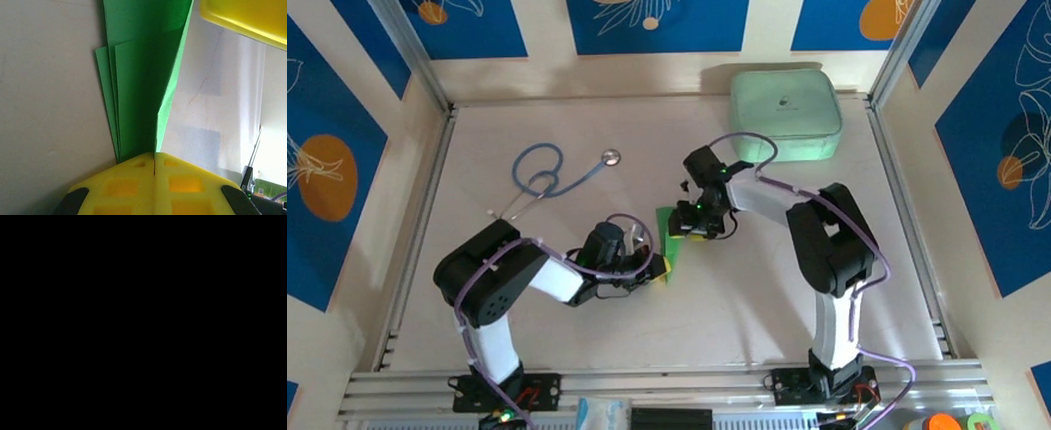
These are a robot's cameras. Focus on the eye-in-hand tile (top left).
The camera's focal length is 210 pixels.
1. Need depth of the green paper at (140, 64) from the camera.
9 cm
2. For this frame, decide whether the end effector is aligned with the green paper at (140, 64) to within 2 cm. True or false?
false
